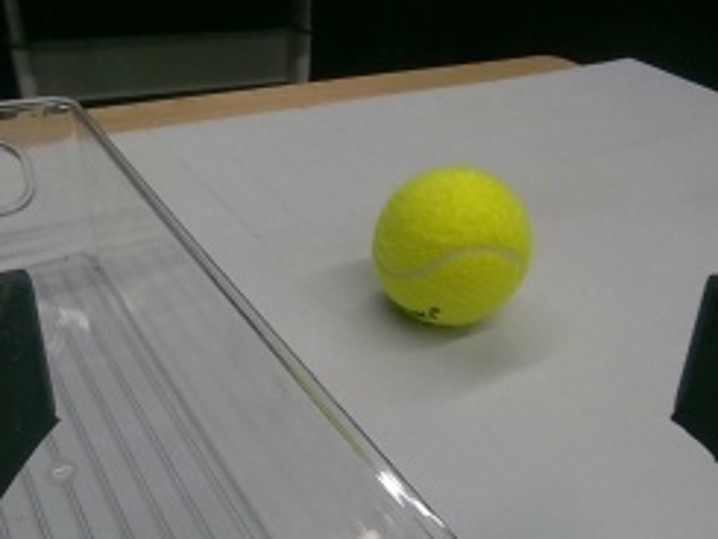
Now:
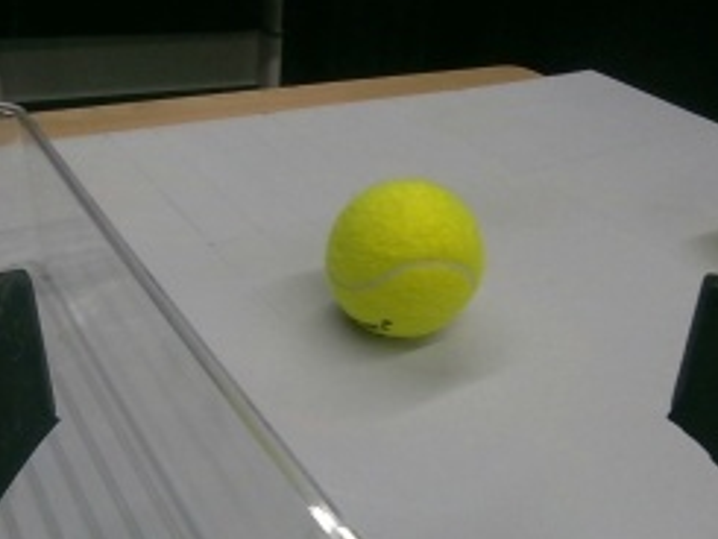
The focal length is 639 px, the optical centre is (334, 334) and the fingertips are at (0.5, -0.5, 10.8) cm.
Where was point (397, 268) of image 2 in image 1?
[447, 255]
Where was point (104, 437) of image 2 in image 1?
[160, 422]
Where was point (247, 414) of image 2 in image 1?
[317, 394]
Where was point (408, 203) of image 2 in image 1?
[457, 190]
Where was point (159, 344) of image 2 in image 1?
[212, 332]
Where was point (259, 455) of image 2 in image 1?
[328, 433]
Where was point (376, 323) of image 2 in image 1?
[424, 311]
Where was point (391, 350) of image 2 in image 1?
[438, 338]
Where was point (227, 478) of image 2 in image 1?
[289, 459]
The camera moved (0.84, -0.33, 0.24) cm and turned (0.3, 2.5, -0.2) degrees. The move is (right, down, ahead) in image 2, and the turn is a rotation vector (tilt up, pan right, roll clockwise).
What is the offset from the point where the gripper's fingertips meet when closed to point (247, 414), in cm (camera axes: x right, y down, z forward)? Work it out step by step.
Match in image 1: (317, 394)
Lens distortion: small
Without the rotation = (317, 394) rotated by (-0.3, -2.5, 0.2) degrees = (289, 397)
Shift in x = 289 - 247 = 42 px
Pixels from centre = 289 - 334 = -45 px
Depth = (focal length * move right - pixels from centre * move ahead) / shift = (639 * 0.84 - (-45) * 0.24) / 42 = (536.76 - (-10.8)) / 42 = 547.56 / 42 = 13.0 cm
Right of the camera = (x - centre x) * depth / focal length = (247 - 334) * 13.0 / 639 = -1.8 cm
Down from the camera = (y - centre y) * depth / focal length = (414 - 334) * 13.0 / 639 = 1.6 cm
From the fingertips = (right, down, depth) - fingertips = (-1.8, 1.6, 13.0) - (0.5, -0.5, 10.8) = (-2.3, 2.1, 2.2) cm
If I closed now, would that point be between the fingertips? no
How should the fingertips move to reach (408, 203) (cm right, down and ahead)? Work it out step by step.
Match in image 1: (457, 190)
Lens distortion: small
Without the rotation = (457, 190) rotated by (-0.3, -2.5, 0.2) degrees = (429, 195)
Shift in x = 429 - 408 = 21 px
Pixels from centre = 429 - 334 = 95 px
Depth = (focal length * move right - pixels from centre * move ahead) / shift = (639 * 0.84 - 95 * 0.24) / 21 = (536.76 - 22.8) / 21 = 513.96 / 21 = 24.5 cm
Right of the camera = (x - centre x) * depth / focal length = (408 - 334) * 24.5 / 639 = 2.8 cm
Down from the camera = (y - centre y) * depth / focal length = (203 - 334) * 24.5 / 639 = -5.0 cm
From the fingertips = (right, down, depth) - fingertips = (2.8, -5.0, 24.5) - (0.5, -0.5, 10.8) = (2.3, -4.5, 13.7) cm
If I closed now, would that point be between the fingertips? no
